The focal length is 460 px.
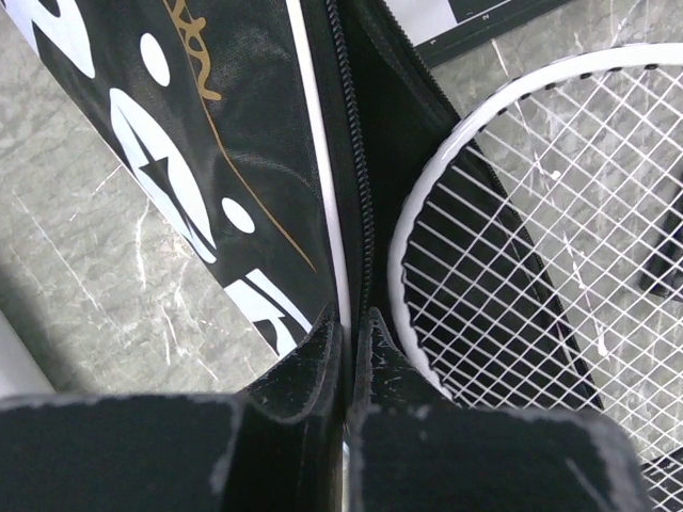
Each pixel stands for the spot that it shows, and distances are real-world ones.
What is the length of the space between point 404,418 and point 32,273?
345mm

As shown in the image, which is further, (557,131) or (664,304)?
(664,304)

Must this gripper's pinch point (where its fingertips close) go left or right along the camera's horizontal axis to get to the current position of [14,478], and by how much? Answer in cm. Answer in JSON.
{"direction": "left", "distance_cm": 2.7}

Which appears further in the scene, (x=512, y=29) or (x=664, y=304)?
(x=664, y=304)

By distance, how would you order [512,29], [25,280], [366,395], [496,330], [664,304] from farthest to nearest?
[664,304] > [25,280] > [512,29] > [496,330] > [366,395]

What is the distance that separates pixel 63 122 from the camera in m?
0.295

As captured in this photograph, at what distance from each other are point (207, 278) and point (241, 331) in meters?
0.043

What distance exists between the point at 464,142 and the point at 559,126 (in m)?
0.202

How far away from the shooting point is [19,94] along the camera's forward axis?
0.955 feet

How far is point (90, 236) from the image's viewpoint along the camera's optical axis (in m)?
0.308

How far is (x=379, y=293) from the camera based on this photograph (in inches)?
6.79

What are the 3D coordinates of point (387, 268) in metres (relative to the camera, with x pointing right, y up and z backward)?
(0.017, -0.004, -0.168)

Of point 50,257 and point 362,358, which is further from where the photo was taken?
point 50,257

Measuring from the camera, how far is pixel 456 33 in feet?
0.895

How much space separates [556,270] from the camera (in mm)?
325

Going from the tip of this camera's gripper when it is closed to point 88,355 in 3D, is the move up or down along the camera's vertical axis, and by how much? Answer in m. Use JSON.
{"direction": "down", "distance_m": 0.049}

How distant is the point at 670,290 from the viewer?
325mm

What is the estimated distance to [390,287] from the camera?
6.76 inches

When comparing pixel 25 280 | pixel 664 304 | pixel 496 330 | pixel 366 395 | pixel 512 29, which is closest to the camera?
pixel 366 395

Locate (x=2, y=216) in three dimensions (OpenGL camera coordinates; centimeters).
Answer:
(-21.2, 2.5, -30.4)

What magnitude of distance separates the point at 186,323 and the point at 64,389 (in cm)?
9.6

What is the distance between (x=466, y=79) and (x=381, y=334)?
0.791 feet

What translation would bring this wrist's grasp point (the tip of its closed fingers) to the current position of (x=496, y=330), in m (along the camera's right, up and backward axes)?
(0.056, -0.011, -0.030)

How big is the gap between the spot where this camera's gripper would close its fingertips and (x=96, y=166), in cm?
23.1

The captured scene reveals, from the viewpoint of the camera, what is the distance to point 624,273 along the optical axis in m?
0.327

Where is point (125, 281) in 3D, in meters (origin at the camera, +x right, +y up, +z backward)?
(-0.142, -0.017, -0.315)
